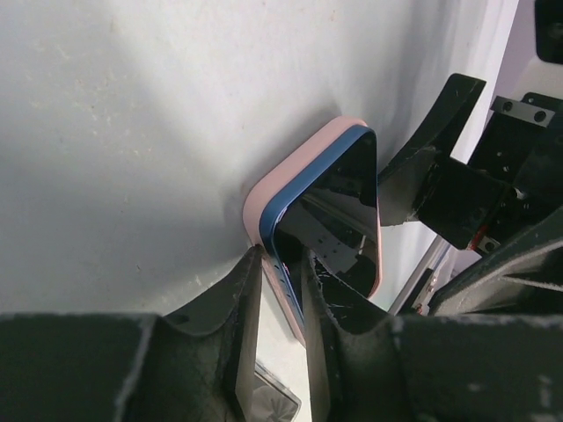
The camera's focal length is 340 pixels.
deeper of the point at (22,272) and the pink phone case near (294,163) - The pink phone case near (294,163)
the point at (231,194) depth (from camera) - 5.1 inches
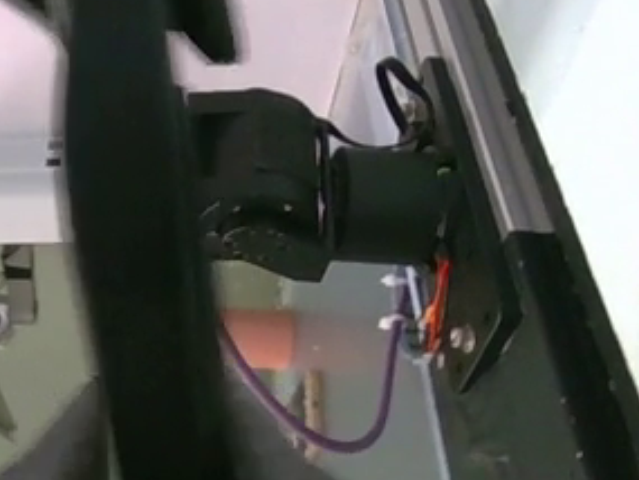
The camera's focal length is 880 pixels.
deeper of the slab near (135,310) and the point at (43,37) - The point at (43,37)
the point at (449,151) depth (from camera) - 19.1 inches
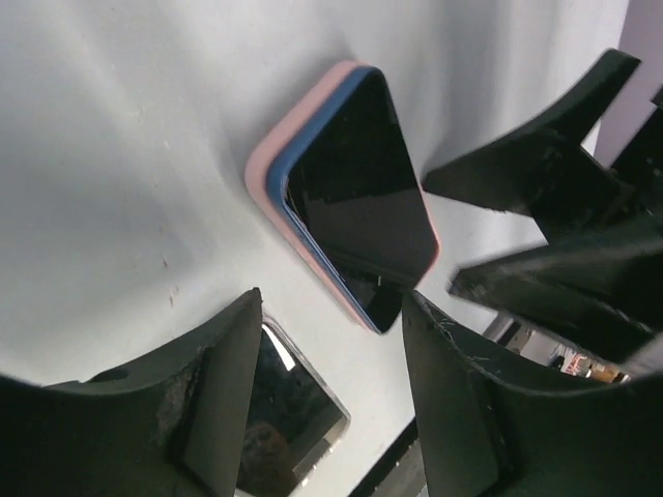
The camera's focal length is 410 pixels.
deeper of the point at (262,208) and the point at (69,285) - The point at (262,208)
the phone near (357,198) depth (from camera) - 7.2 inches
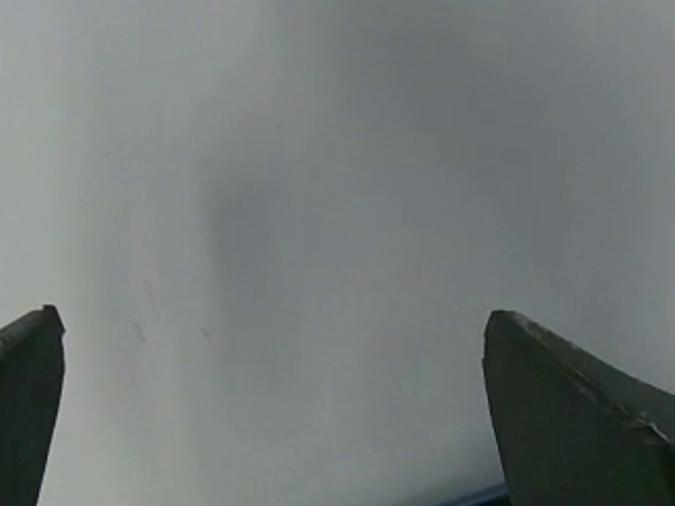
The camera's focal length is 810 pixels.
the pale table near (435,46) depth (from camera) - 7.4 inches
